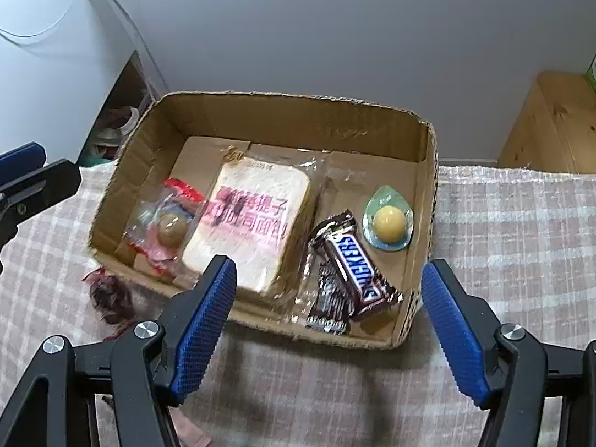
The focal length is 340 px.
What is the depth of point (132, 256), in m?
0.28
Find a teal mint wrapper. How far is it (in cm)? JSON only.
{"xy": [386, 196], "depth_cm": 26.9}
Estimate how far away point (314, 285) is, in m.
0.25
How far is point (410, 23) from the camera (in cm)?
61.6
